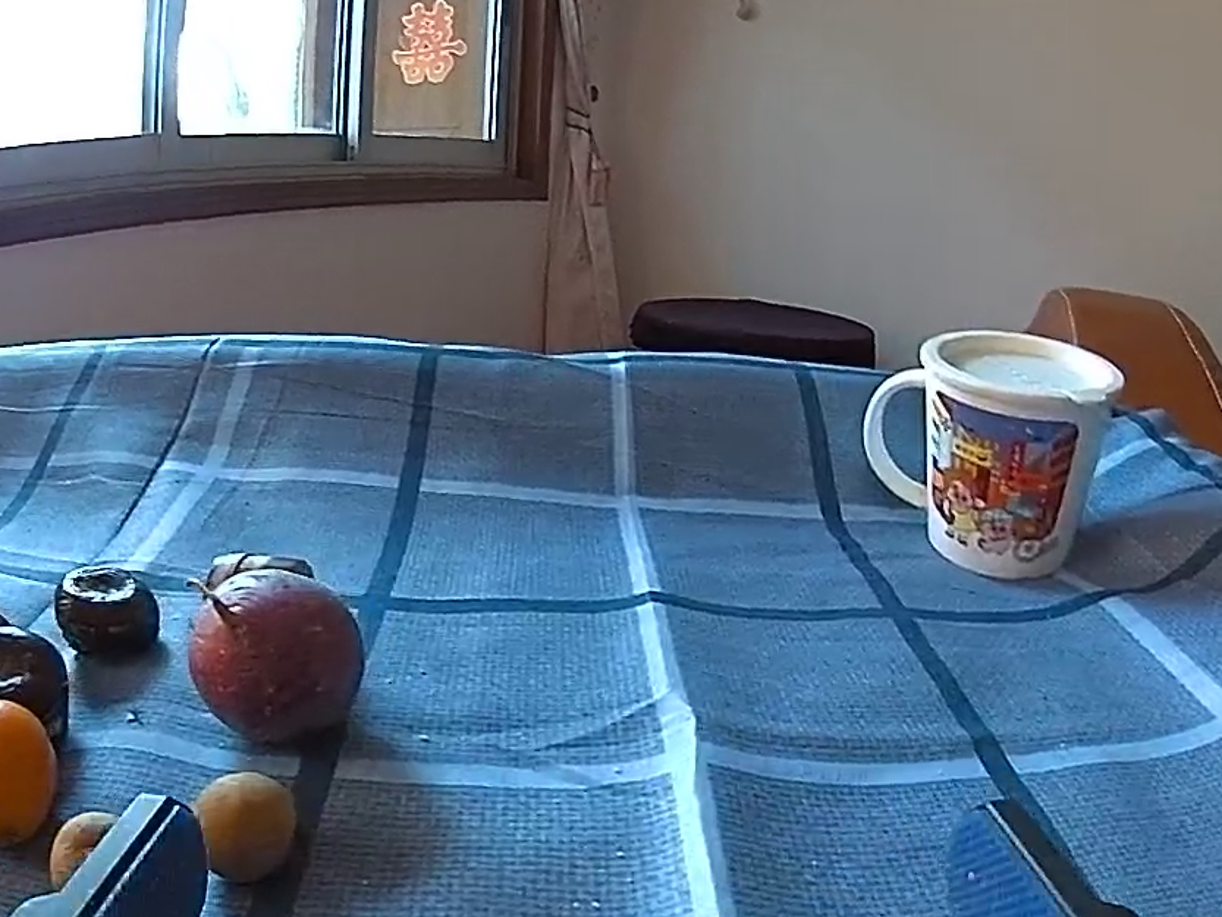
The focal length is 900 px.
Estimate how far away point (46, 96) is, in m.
1.167
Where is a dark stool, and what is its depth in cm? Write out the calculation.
Location: (690, 324)
Opposite edges: (633, 319), (873, 338)
Size in the image = sqrt((873 - 633)**2 + (338 - 319)**2) = 241 px
True size ~ 57.5 cm
Distance = focal length * true size / size in the image = 900 * 57.5 / 241 = 214.7 cm
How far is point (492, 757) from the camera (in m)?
0.252
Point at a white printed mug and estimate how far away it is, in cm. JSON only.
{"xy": [1015, 411], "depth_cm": 34.3}
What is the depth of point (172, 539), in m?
0.362
